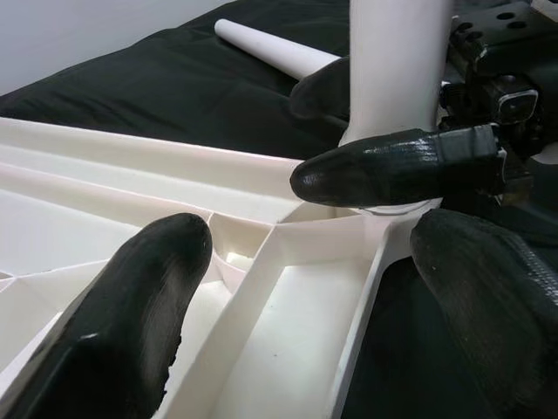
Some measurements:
<question>Am I right that the point at (339,230) is closer to the camera than the point at (119,51), or not?</question>
<answer>Yep</answer>
<question>Am I right that the point at (294,320) is closer to the camera than the point at (434,64), or not?</question>
<answer>Nope</answer>
<question>Am I right that the point at (336,199) is closer to the camera than the point at (13,92), or not?</question>
<answer>Yep</answer>
<question>Find the distance between the point at (404,105) and the camera. Use centimeters.</question>
<answer>14.9cm</answer>
